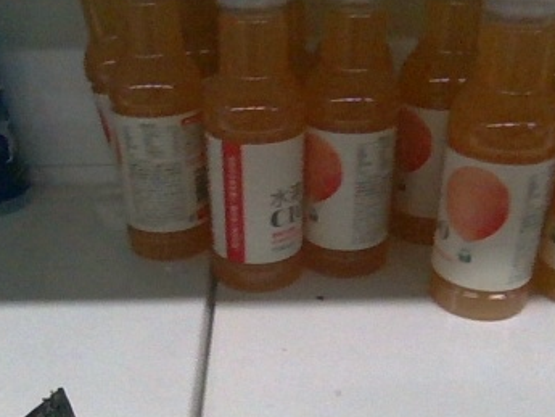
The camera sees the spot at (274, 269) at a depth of 423 millimetres.
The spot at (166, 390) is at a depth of 334 millimetres.
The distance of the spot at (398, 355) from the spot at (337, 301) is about 63 millimetres.
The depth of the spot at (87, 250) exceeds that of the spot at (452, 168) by 107 millimetres.
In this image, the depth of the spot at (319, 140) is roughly 407 millimetres.
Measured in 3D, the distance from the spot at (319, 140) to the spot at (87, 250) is 196 millimetres.
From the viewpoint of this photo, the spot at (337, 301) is 418 millimetres away.
